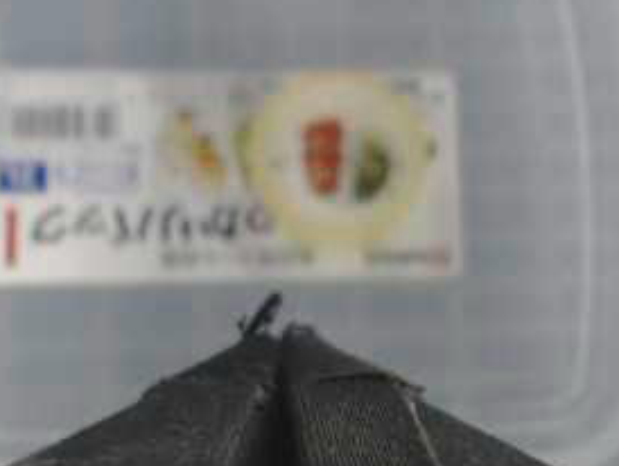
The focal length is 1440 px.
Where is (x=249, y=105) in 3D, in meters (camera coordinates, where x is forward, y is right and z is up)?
(0.354, -0.015, 0.031)

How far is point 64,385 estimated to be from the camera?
1.092 feet

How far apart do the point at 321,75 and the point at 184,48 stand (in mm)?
35

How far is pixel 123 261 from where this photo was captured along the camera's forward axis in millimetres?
342

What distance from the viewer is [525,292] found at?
34.2 centimetres

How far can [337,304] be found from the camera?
34.0 cm

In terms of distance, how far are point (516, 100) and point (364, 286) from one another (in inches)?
2.39

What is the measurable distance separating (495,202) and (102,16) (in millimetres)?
107

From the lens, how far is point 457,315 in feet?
1.116

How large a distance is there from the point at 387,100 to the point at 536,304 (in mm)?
62

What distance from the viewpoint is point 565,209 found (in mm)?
348

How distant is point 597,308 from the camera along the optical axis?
0.340 metres

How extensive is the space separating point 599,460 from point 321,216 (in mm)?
87

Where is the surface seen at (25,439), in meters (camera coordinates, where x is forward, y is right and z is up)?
(0.328, -0.065, -0.047)

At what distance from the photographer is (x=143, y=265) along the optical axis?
341 millimetres

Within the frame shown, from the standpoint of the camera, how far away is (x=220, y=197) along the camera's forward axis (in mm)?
347

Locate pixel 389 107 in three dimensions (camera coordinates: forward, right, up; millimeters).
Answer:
(355, 20, 31)

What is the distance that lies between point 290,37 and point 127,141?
48 mm
